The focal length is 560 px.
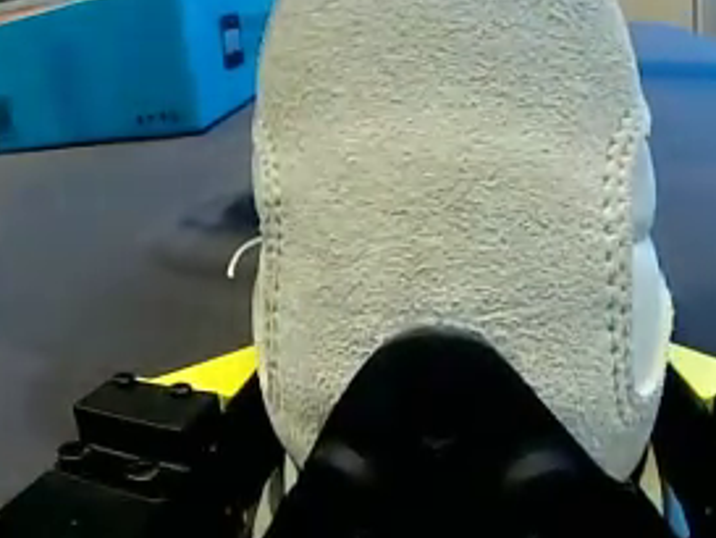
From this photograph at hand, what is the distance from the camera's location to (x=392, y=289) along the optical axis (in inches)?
3.06

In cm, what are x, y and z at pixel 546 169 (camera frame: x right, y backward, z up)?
(2.5, -7.1, 1.3)

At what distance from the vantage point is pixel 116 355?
0.195 m

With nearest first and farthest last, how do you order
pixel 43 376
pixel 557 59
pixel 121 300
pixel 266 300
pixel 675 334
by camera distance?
pixel 557 59, pixel 266 300, pixel 675 334, pixel 43 376, pixel 121 300

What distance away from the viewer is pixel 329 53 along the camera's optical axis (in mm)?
75

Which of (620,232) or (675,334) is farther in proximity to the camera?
(675,334)

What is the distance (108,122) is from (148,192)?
19.1 centimetres

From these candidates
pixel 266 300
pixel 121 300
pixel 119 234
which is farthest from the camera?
pixel 119 234

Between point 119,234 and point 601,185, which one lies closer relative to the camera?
point 601,185

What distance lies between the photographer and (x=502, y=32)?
0.224 feet

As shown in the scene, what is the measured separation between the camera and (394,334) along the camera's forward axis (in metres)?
0.078

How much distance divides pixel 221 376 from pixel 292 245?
37 millimetres

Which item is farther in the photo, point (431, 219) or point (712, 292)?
point (712, 292)

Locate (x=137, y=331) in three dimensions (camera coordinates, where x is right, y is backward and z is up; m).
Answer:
(-0.087, -0.208, -0.028)

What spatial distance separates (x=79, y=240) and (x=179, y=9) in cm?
24.5

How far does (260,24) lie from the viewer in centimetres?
61.4

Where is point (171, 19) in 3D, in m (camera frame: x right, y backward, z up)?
(-0.173, -0.435, 0.206)

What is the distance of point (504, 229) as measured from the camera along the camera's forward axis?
0.239 ft

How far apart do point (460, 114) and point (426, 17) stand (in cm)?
1.4

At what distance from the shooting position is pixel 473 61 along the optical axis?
7.0cm

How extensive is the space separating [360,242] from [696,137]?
0.324m

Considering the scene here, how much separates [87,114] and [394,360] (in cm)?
52.6

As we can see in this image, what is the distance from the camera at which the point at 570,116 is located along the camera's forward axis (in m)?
0.070
